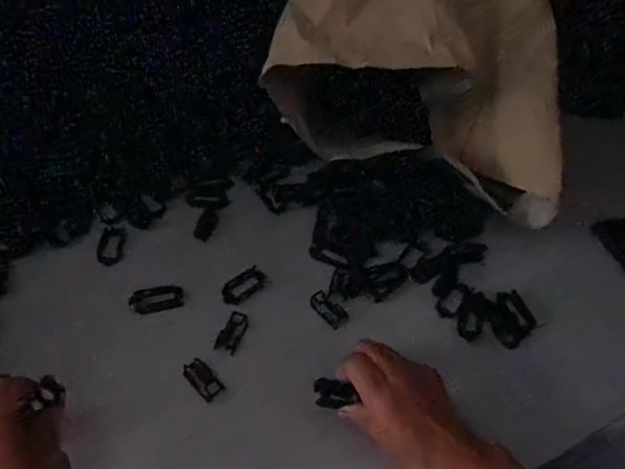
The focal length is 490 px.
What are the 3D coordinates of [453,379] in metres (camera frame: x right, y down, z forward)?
(0.134, 0.138, 0.468)

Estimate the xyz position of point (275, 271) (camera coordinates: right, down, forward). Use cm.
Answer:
(-4.0, 4.0, 52.9)

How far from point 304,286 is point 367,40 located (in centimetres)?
27.1

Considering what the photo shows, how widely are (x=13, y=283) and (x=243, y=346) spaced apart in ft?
0.775

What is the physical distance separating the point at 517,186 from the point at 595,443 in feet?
1.027

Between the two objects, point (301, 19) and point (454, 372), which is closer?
point (454, 372)

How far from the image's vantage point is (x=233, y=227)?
1.882 feet

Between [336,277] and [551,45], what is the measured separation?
0.380 m

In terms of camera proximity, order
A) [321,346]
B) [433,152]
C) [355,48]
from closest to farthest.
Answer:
[321,346] → [355,48] → [433,152]

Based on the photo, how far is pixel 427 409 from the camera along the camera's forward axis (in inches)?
14.68

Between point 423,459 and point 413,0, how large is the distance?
18.07 inches

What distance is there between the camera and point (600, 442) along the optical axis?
1.114ft

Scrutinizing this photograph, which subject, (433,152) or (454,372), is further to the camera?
(433,152)

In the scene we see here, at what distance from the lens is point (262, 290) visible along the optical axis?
508 millimetres

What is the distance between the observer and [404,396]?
1.225 ft

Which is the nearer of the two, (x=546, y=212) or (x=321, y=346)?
(x=321, y=346)

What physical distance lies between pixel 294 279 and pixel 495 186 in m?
0.275

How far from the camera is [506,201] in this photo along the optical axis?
592 mm

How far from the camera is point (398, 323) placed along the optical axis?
0.495m

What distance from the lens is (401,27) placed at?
20.84 inches

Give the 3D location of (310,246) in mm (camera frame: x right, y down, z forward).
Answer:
(-2, 13, 549)

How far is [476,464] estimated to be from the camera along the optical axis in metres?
0.359

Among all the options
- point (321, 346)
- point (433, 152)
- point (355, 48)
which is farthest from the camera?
point (433, 152)
